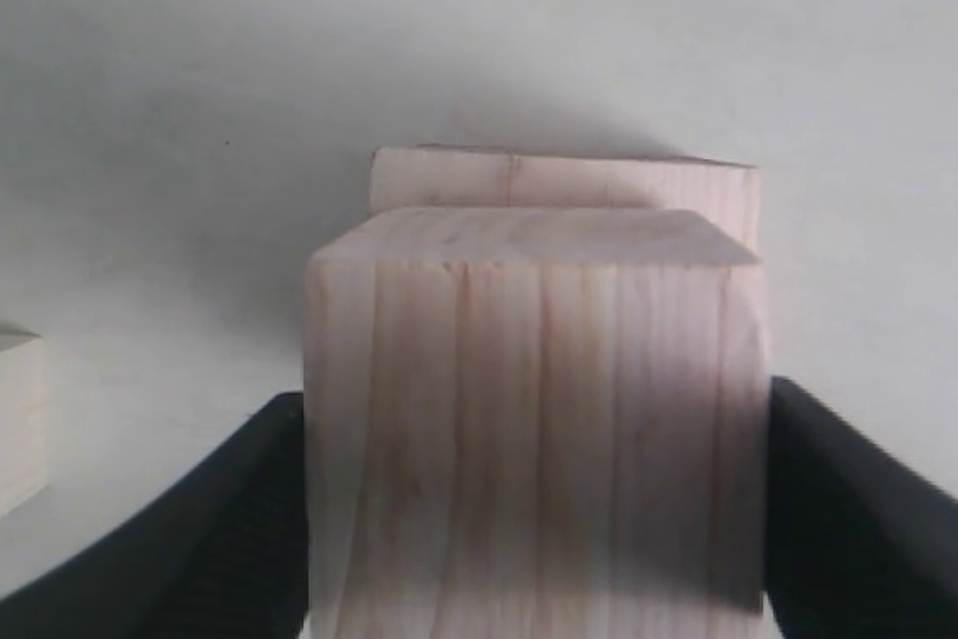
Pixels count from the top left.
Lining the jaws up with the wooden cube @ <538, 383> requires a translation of 0.0 inches to the right and 0.7 inches up.
